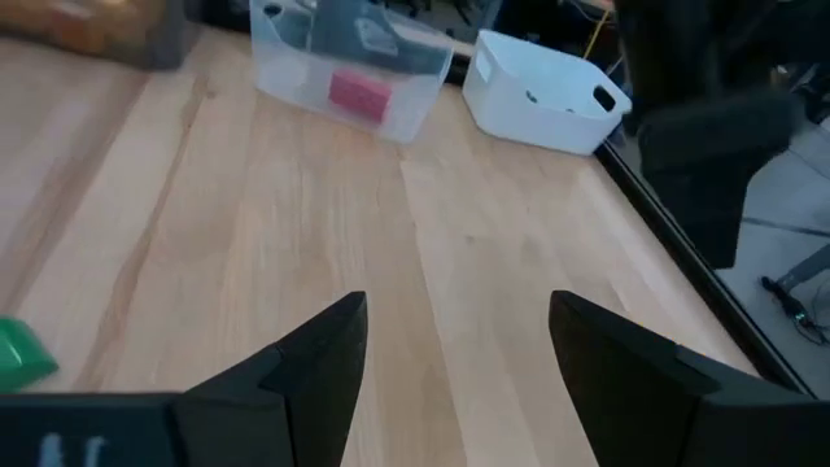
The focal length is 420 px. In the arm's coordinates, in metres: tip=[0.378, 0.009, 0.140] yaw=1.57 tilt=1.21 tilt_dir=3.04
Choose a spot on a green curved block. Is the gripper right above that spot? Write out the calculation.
Green curved block: at (27, 362)
Where the gripper would land: below the picture
Offset right in the picture ≈ -0.151 m
Offset up in the picture ≈ 0.026 m
Picture right, in the arm's axes = (cos(yaw), sin(yaw)) = (cos(1.57), sin(1.57)) = (0.001, 1.000)
Picture up, in the arm's axes = (-sin(yaw), cos(yaw)) = (-1.000, 0.001)
Move = offset right × picture right + offset up × picture up = -0.151 × (0.001, 1.000) + 0.026 × (-1.000, 0.001) = (-0.026, -0.151) m
Target = tip + move = (0.378, 0.009) + (-0.026, -0.151) = (0.352, -0.142) m
Distance to move = √((-0.026)² + (-0.151)²) = 0.153 m
Lined up (within 0.02 m)? 0.153 ≥ 0.02, so no
